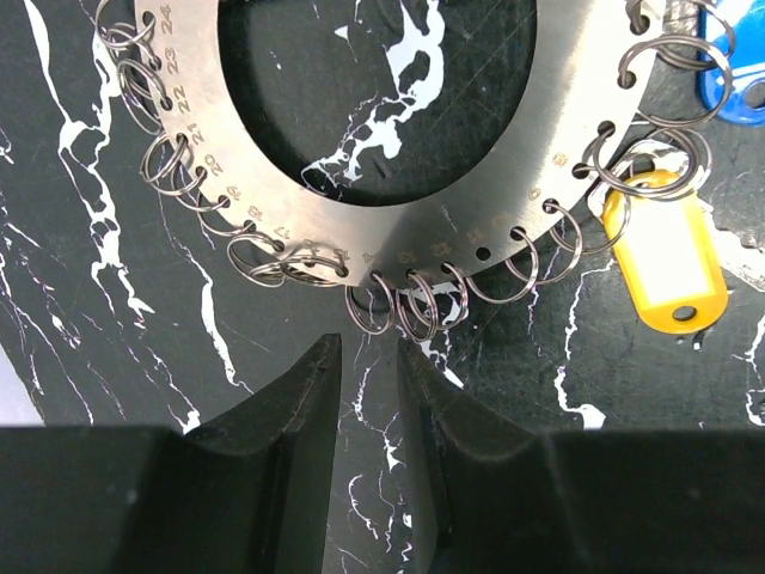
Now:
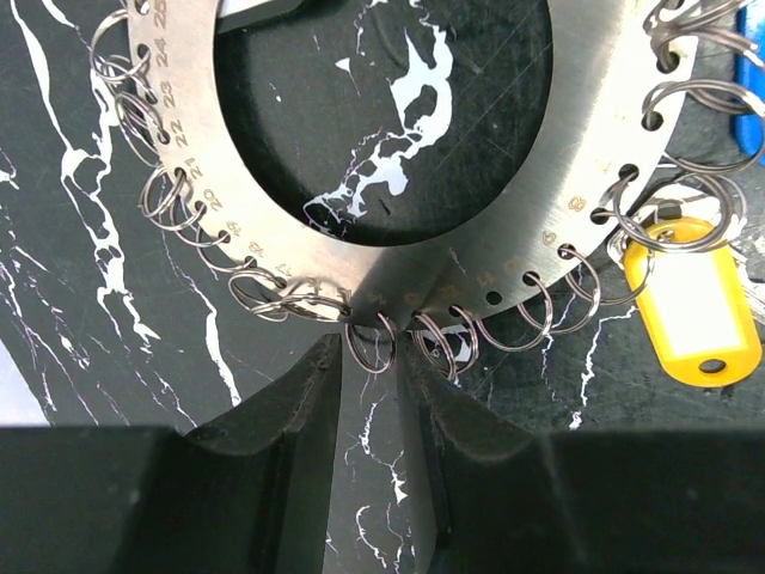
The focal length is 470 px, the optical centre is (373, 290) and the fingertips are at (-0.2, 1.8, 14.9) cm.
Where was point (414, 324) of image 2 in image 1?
[408, 283]
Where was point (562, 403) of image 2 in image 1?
[547, 358]
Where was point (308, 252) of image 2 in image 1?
[307, 215]
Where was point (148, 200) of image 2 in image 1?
[149, 166]
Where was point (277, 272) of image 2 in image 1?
[276, 235]
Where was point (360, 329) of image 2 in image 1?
[356, 293]
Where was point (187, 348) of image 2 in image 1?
[181, 321]
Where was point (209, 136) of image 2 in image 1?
[211, 102]
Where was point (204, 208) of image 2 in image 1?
[205, 173]
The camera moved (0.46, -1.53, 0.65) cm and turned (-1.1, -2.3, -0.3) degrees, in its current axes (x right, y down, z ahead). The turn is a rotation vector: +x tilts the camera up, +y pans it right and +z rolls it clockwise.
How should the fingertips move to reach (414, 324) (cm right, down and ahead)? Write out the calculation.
Match in image 1: (408, 283)
Lens distortion: small
Without the rotation = (408, 283) rotated by (1.1, 2.3, 0.3) degrees = (427, 274)
Parallax in y = 274 - 324 = -50 px
Pixels from centre = 274 - 290 = -16 px
Depth = (focal length · move down - pixels from centre · move ahead) / parallax = (470 · (-1.53) - (-16) · 0.65) / (-50) = (-719.1 - (-10.4)) / (-50) = -708.7 / (-50) = 14.2 cm
Right of the camera = (x - centre x) · depth / focal length = (414 - 373) · 14.2 / 470 = 1.2 cm
Down from the camera = (y - centre y) · depth / focal length = (324 - 290) · 14.2 / 470 = 1.0 cm
From the fingertips = (right, down, depth) - fingertips = (1.2, 1.0, 14.2) - (-0.2, 1.8, 14.9) = (1.4, -0.8, -0.7) cm
Between the fingers? maybe
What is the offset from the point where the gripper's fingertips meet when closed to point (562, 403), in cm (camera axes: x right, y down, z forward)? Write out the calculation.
Match in image 1: (547, 358)
Lens distortion: small
Without the rotation = (547, 358) rotated by (1.1, 2.3, 0.3) degrees = (568, 351)
Parallax in y = 351 - 403 = -52 px
Pixels from centre = 351 - 290 = 61 px
Depth = (focal length · move down - pixels from centre · move ahead) / parallax = (470 · (-1.53) - 61 · 0.65) / (-52) = (-719.1 - 39.65) / (-52) = -758.75 / (-52) = 14.6 cm
Right of the camera = (x - centre x) · depth / focal length = (562 - 373) · 14.6 / 470 = 5.9 cm
Down from the camera = (y - centre y) · depth / focal length = (403 - 290) · 14.6 / 470 = 3.5 cm
From the fingertips = (right, down, depth) - fingertips = (5.9, 3.5, 14.6) - (-0.2, 1.8, 14.9) = (6.1, 1.7, -0.3) cm
Between the fingers? no
